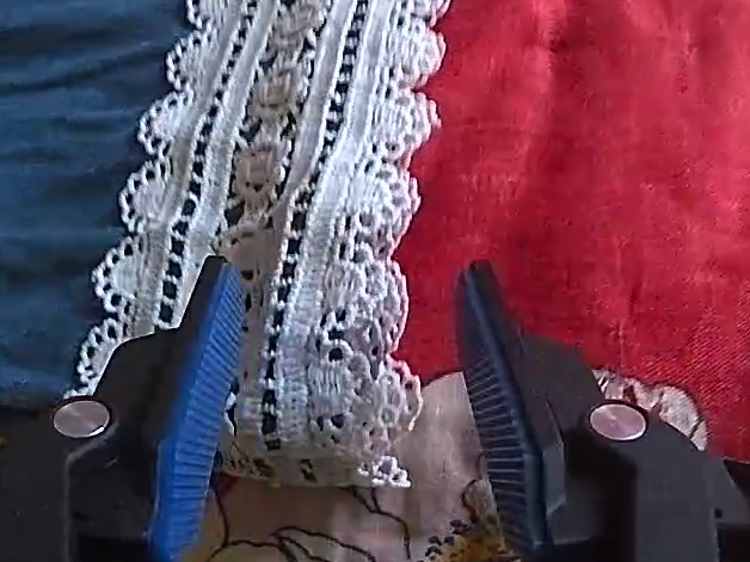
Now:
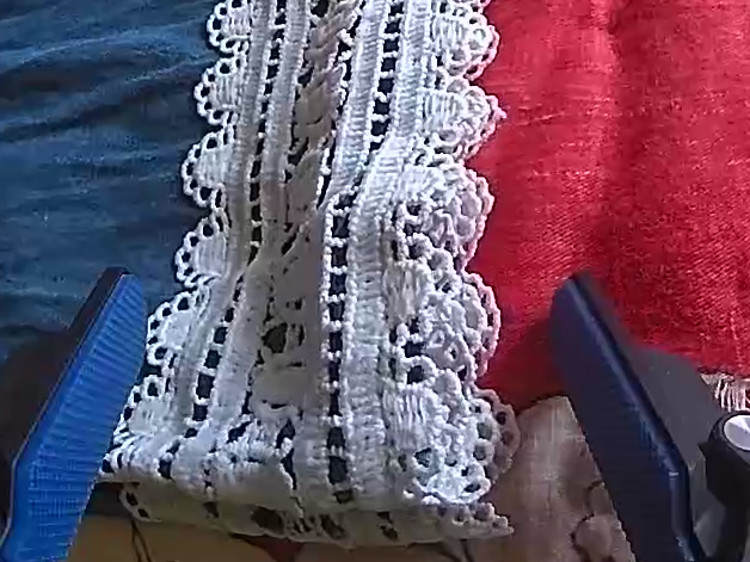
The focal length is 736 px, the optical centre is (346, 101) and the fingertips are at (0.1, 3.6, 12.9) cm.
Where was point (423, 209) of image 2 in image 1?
[372, 221]
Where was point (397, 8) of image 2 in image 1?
[359, 17]
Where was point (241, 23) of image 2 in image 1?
[217, 2]
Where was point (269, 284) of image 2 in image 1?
[213, 245]
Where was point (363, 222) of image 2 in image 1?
[319, 221]
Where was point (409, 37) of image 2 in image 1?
[367, 46]
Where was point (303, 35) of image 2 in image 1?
[271, 22]
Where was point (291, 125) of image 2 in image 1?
[247, 103]
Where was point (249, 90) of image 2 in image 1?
[213, 62]
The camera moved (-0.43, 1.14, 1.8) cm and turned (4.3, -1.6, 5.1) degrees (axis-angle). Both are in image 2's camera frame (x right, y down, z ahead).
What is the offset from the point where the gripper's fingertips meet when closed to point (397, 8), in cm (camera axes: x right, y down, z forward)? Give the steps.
In image 1: (359, 17)
Lens distortion: small
Corrected for the turn = (359, 17) rotated by (-4.3, 1.6, -5.1) degrees = (374, 71)
Parallax in y = 71 - 8 = 63 px
Pixels from centre = 71 - 101 = -30 px
Depth = (focal length * move down - pixels from centre * move ahead) / parallax = (736 * 1.14 - (-30) * 1.8) / 63 = (839.04 - (-54)) / 63 = 893.04 / 63 = 14.2 cm
Right of the camera = (x - centre x) * depth / focal length = (397 - 346) * 14.2 / 736 = 1.0 cm
Down from the camera = (y - centre y) * depth / focal length = (8 - 101) * 14.2 / 736 = -1.8 cm
From the fingertips = (right, down, depth) - fingertips = (1.0, -1.8, 14.2) - (0.1, 3.6, 12.9) = (0.9, -5.4, 1.3) cm
Between the fingers? no
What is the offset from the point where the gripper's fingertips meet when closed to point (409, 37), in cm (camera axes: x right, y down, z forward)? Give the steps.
In image 1: (367, 46)
Lens distortion: small
Corrected for the turn = (367, 46) rotated by (-4.3, 1.6, -5.1) degrees = (385, 99)
Parallax in y = 99 - 37 = 62 px
Pixels from centre = 99 - 101 = -2 px
Depth = (focal length * move down - pixels from centre * move ahead) / parallax = (736 * 1.14 - (-2) * 1.8) / 62 = (839.04 - (-3.6)) / 62 = 842.64 / 62 = 13.6 cm
Right of the camera = (x - centre x) * depth / focal length = (409 - 346) * 13.6 / 736 = 1.2 cm
Down from the camera = (y - centre y) * depth / focal length = (37 - 101) * 13.6 / 736 = -1.2 cm
From the fingertips = (right, down, depth) - fingertips = (1.2, -1.2, 13.6) - (0.1, 3.6, 12.9) = (1.1, -4.8, 0.7) cm
Between the fingers? no
